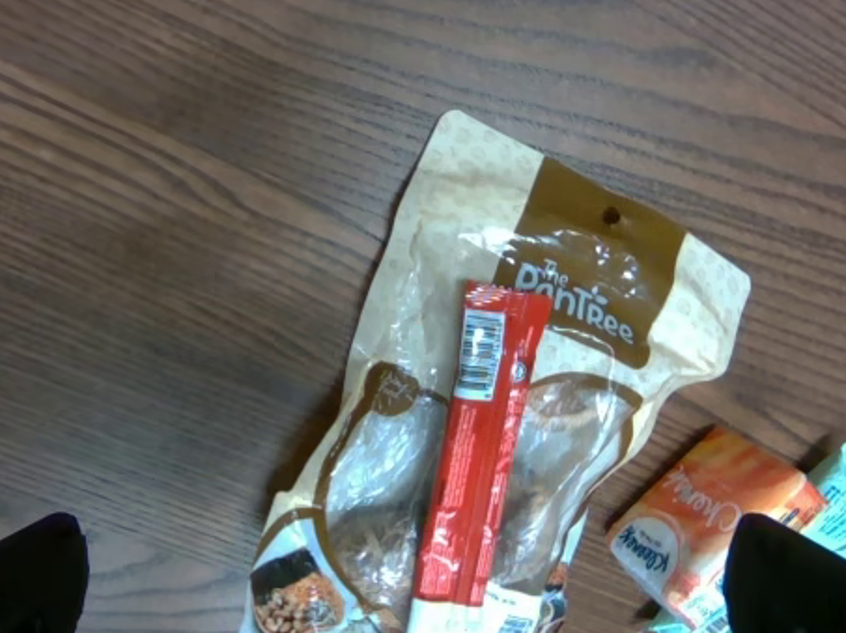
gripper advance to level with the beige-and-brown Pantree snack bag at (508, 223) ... 6.1in
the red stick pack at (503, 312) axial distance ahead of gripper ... 5.2in
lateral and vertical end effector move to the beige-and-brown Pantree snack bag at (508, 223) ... 1.7in right / 0.3in up
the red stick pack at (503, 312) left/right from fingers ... 1.5in right
